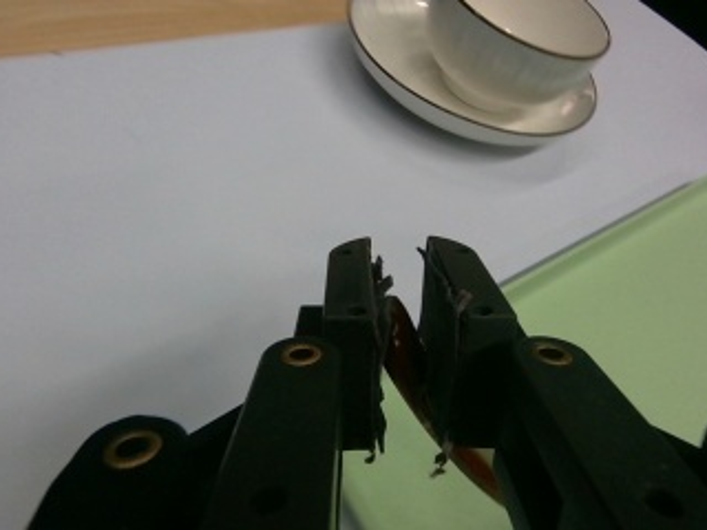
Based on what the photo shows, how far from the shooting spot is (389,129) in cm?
30.0

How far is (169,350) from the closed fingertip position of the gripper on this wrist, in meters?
0.11

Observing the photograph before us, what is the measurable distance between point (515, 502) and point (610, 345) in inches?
8.04

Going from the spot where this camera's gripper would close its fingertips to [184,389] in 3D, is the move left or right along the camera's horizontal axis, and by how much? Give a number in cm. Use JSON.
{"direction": "left", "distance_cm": 7.4}

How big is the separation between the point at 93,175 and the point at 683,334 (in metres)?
0.32

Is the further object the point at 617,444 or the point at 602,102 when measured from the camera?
the point at 602,102

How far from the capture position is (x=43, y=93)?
245 mm

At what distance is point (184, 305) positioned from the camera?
0.656 ft

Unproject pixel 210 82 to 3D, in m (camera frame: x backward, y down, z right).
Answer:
(-0.283, -0.108, -0.084)

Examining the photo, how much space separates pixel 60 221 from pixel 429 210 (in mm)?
181

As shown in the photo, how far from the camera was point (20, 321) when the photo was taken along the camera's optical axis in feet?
0.59

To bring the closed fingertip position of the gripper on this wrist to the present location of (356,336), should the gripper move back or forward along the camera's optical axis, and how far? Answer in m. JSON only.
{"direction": "back", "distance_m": 0.034}

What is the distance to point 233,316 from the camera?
203 millimetres

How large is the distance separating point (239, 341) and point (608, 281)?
204 mm

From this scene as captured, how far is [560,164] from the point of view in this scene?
32.7cm

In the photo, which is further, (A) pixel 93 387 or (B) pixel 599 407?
(A) pixel 93 387

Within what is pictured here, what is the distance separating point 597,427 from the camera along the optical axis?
5.8cm

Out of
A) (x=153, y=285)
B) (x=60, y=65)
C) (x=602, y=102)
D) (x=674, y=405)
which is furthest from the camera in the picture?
(x=602, y=102)

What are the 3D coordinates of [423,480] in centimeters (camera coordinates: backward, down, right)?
(-17.9, 8.1, 2.6)

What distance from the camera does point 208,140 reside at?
0.839 ft

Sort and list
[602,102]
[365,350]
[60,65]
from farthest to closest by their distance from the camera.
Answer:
1. [602,102]
2. [60,65]
3. [365,350]

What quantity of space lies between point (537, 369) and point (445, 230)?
0.650 ft

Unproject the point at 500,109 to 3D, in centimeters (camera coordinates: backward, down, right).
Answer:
(-30.5, -9.9, 9.4)

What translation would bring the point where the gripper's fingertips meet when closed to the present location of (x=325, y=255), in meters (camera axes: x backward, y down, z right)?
(-0.120, -0.012, -0.023)

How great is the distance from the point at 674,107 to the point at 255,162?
38.7 cm

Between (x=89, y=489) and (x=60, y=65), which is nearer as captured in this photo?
(x=89, y=489)

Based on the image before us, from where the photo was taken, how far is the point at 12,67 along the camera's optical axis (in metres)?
0.25
